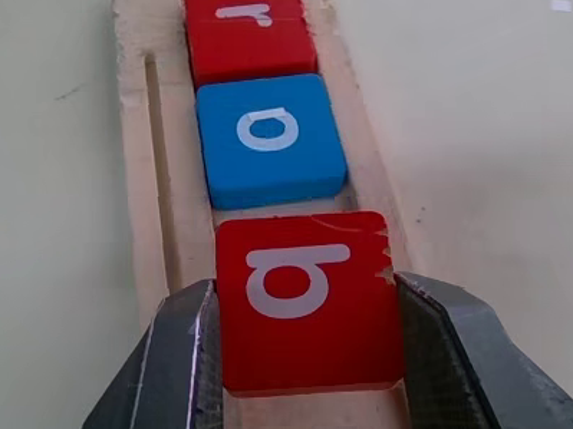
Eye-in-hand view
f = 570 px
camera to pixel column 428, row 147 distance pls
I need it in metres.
I'd say 0.145 metres.
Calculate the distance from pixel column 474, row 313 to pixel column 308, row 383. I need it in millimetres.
The distance is about 29 millimetres.
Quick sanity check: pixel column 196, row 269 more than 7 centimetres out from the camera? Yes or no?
yes
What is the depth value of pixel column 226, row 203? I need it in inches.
The camera is 5.2 inches from pixel column 226, row 203.
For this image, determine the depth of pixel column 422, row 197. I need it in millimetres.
It's 138 millimetres away.
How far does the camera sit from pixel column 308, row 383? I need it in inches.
3.6 inches or so.
